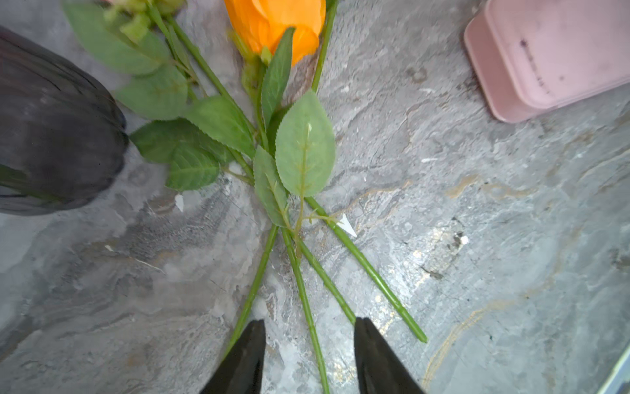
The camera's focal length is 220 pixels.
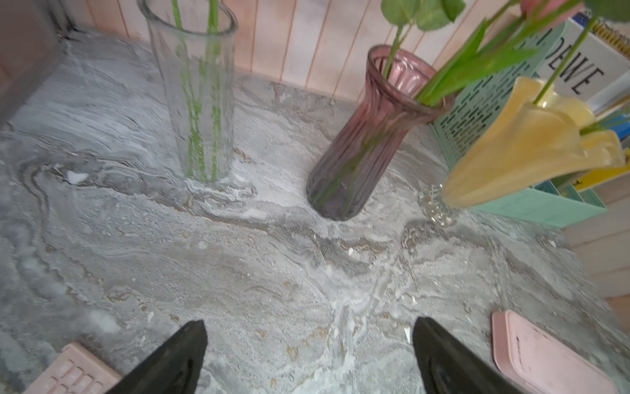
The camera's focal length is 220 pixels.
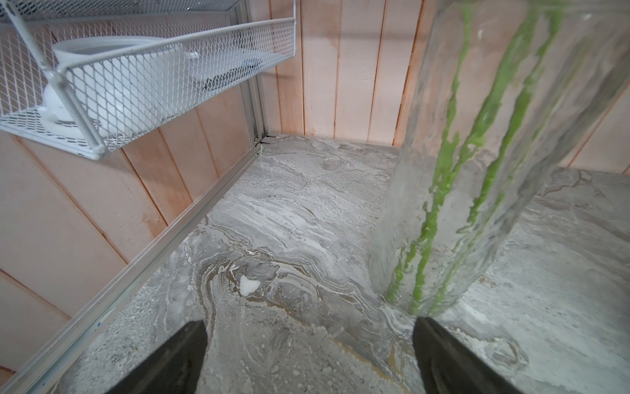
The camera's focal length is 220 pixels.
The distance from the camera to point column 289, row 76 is 43.1 centimetres.
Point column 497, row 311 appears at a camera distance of 18.9 centimetres.
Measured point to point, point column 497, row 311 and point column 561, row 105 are 17.6 centimetres apart.
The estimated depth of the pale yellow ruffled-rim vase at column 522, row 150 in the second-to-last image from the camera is 28.7 centimetres.
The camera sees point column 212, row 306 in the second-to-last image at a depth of 25.8 centimetres.
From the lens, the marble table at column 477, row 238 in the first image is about 17.4 centimetres away.
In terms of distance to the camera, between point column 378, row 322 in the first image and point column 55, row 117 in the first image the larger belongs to point column 378, row 322 in the first image.
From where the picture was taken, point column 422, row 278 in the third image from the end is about 17.1 centimetres away.
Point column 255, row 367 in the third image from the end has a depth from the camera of 7.9 centimetres.
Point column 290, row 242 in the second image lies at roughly 32.5 centimetres from the camera.
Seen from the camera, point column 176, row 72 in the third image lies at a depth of 18.1 centimetres.
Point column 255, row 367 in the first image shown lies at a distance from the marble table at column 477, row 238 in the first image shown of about 18.1 centimetres.
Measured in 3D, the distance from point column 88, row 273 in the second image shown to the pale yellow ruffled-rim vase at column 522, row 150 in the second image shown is 53.8 centimetres.
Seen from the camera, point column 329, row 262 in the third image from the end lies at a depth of 17.0 centimetres.
